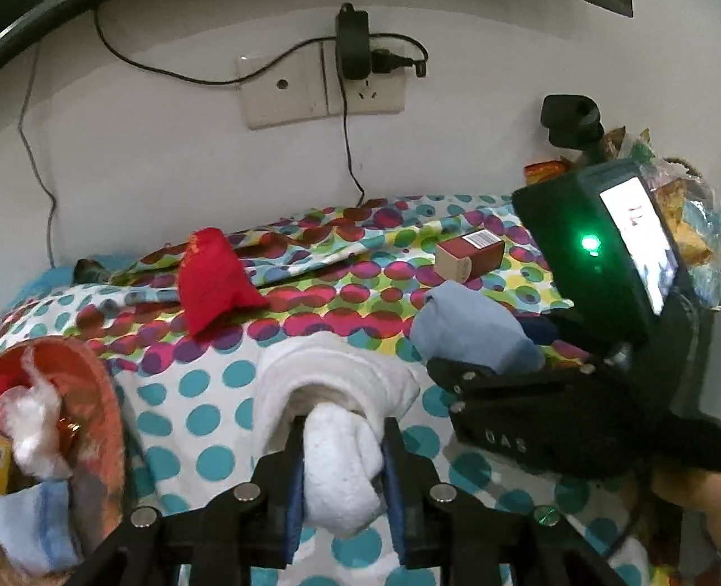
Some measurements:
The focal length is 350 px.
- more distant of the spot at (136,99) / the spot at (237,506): the spot at (136,99)
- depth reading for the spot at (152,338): 0.248 metres
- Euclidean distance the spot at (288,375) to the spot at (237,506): 0.052 metres
